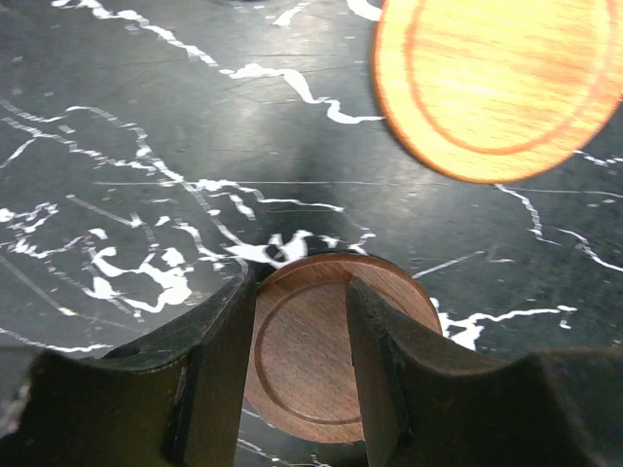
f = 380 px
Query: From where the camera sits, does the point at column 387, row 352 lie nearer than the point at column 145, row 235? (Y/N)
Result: Y
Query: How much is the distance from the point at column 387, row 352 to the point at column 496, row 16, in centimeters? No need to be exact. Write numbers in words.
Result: Twelve centimetres
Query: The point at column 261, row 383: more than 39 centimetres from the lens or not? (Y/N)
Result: N
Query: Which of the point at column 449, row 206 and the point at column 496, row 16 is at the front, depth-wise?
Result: The point at column 496, row 16
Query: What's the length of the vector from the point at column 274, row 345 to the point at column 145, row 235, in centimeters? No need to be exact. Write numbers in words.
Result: Seven centimetres
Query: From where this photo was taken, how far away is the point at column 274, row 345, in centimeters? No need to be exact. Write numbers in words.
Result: Sixteen centimetres
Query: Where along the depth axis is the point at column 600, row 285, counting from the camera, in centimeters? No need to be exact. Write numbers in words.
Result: Sixteen centimetres
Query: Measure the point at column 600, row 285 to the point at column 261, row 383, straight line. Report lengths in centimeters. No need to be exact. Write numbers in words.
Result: Fifteen centimetres
